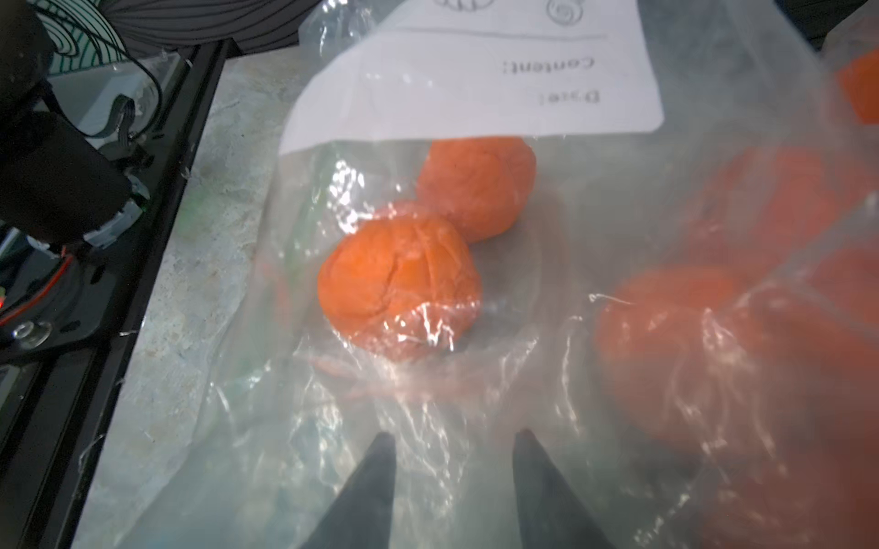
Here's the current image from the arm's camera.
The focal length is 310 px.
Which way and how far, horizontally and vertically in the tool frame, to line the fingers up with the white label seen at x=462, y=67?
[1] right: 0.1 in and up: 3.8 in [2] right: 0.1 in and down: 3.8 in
1
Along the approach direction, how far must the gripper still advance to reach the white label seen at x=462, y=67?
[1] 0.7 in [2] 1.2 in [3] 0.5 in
2
